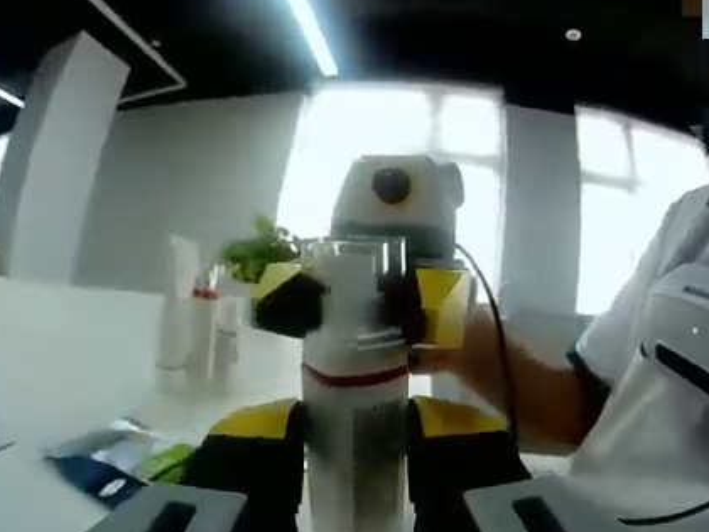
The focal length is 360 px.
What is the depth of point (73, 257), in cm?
229.8
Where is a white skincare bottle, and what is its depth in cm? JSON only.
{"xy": [357, 461], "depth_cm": 9.3}
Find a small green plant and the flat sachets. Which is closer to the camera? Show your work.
Small green plant: at (257, 252), depth ≈ 120.3 cm
Flat sachets: at (119, 456), depth ≈ 18.8 cm
Compare the depths: 18.8 < 120.3
Closer to the camera: flat sachets
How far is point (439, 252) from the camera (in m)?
0.208
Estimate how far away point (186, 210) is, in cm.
288.2
